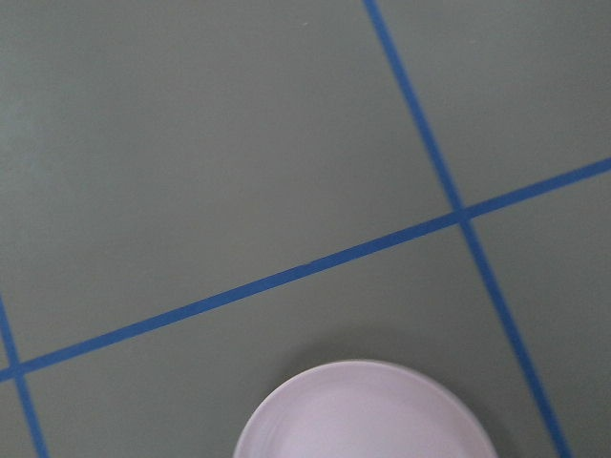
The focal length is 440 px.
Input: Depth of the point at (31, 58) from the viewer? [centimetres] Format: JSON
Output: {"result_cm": 40.9}
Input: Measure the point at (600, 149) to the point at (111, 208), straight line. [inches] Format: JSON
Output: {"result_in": 16.2}
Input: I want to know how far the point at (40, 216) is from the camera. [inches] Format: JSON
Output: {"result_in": 15.5}
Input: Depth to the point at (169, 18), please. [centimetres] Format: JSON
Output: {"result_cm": 40.0}
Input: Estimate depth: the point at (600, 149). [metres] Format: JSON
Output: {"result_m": 0.357}
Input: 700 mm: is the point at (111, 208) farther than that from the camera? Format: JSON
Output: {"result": false}
